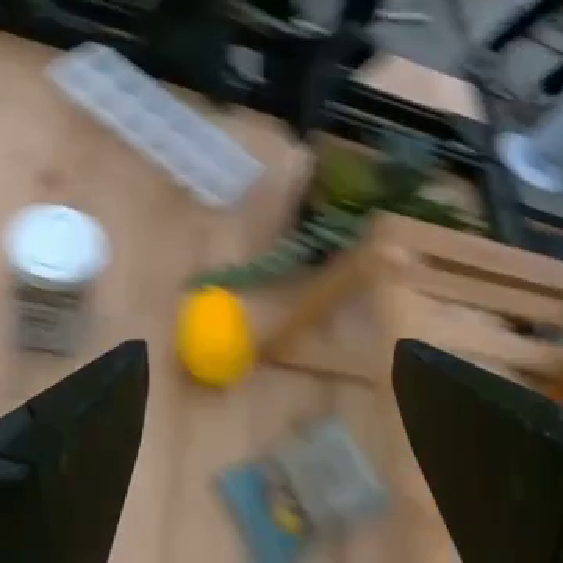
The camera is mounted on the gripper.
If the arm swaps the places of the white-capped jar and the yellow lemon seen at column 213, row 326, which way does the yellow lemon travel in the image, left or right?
left
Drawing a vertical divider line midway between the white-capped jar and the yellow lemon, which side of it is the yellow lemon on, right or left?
right
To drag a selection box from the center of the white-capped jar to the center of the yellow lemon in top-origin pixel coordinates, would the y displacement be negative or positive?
positive
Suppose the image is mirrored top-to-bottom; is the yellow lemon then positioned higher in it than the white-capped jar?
yes
